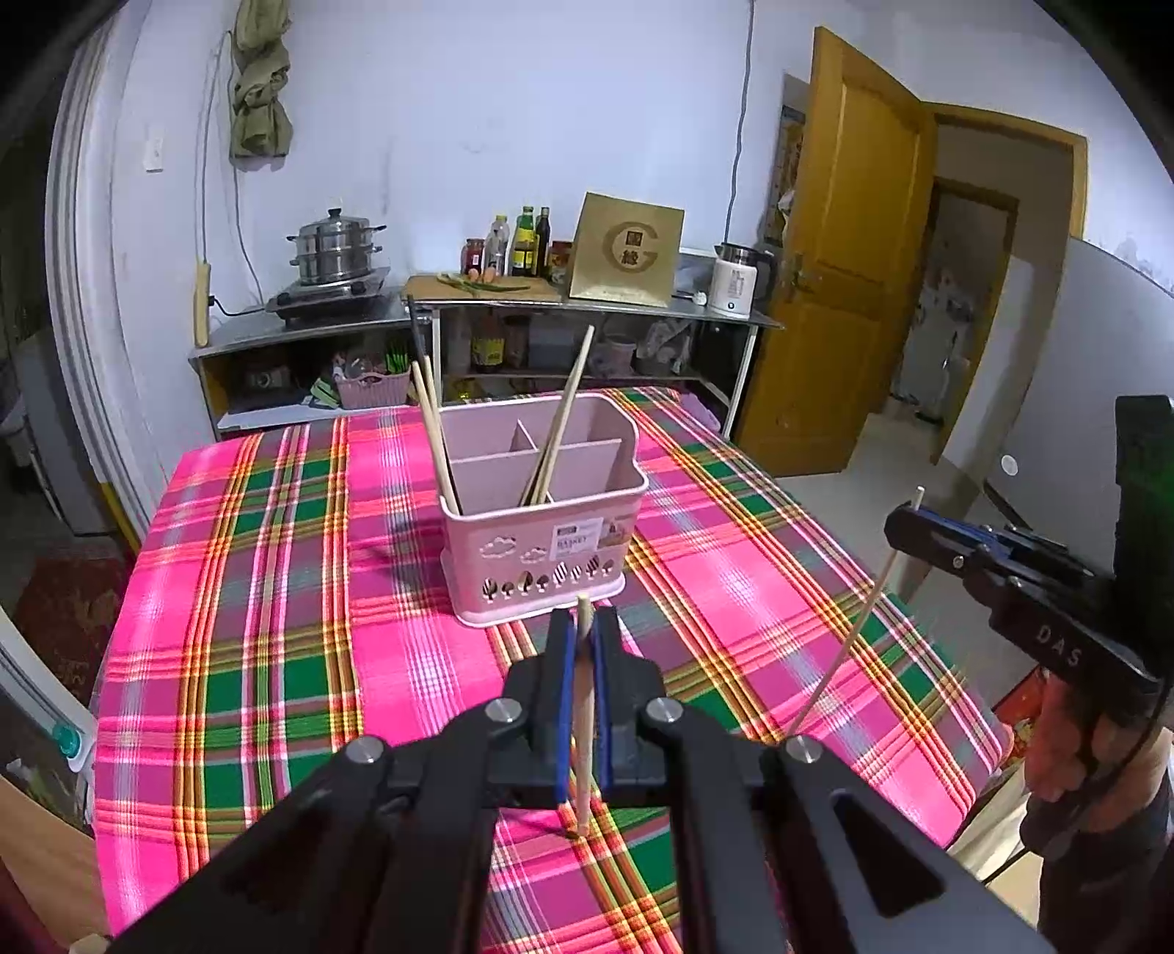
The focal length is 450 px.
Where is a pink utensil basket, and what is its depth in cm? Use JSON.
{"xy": [511, 561], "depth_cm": 31.2}
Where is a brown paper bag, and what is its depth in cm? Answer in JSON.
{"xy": [625, 249], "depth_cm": 109.1}
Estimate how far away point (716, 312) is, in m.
1.28
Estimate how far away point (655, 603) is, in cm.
37.2
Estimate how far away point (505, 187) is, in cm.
125.2
